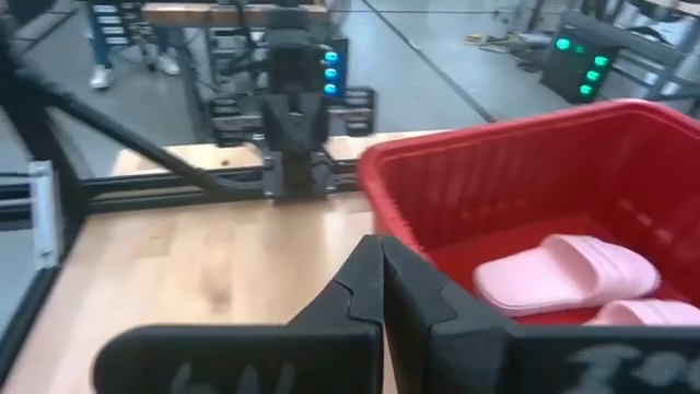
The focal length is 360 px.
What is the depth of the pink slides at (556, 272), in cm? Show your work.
Physical size: about 24.8 cm
Opposite edges: (474, 283), (649, 261)
Size in pixels = sqrt((649 - 474)^2 + (283 - 261)^2) = 176 px
Depth = focal length * physical size / size in pixels = 360 * 24.8 / 176 = 50.7 cm
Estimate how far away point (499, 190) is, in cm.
52.6
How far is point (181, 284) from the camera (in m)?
0.503
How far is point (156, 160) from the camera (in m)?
0.562
